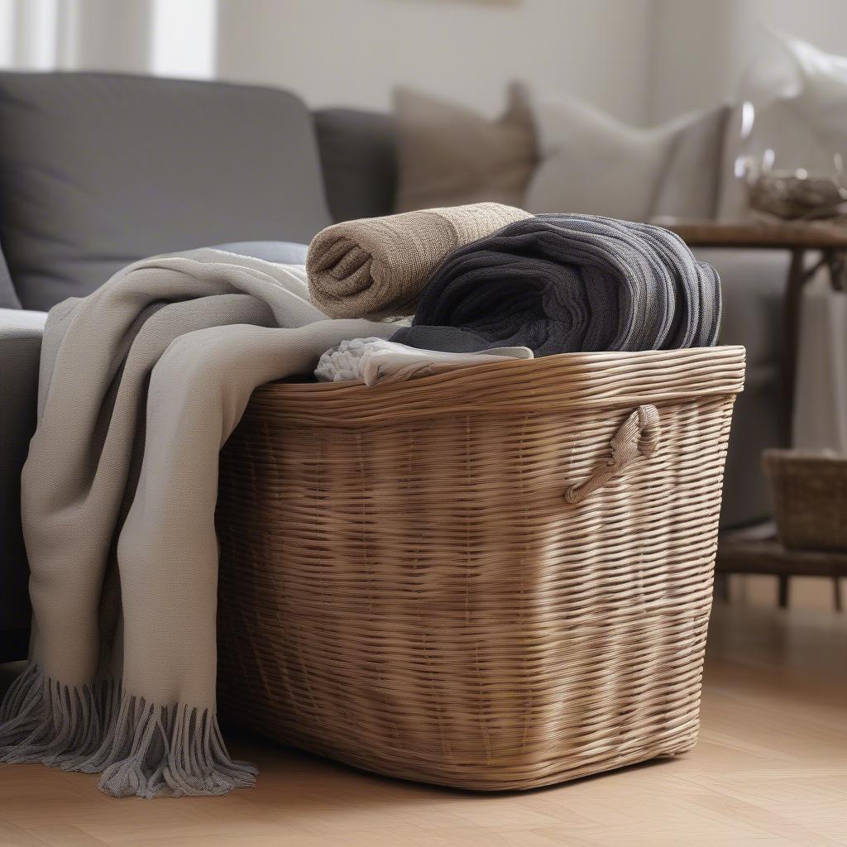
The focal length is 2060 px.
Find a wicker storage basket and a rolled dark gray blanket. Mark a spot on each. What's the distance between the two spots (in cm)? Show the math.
Wicker storage basket: at (476, 563), depth ~ 210.1 cm
Rolled dark gray blanket: at (569, 290), depth ~ 215.9 cm
Gap across the image ~ 29.9 cm
Depth gap = 215.9 - 210.1 = 5.8 cm
Distance = sqrt(gap across the image**2 + depth gap**2) = sqrt(29.9**2 + 5.8**2) = 30.5 cm
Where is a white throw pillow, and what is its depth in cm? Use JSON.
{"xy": [625, 163], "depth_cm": 366.3}
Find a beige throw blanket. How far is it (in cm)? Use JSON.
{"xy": [392, 256], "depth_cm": 221.4}
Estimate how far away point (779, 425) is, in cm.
344.9
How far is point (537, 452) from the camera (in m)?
2.08
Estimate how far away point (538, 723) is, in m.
2.14
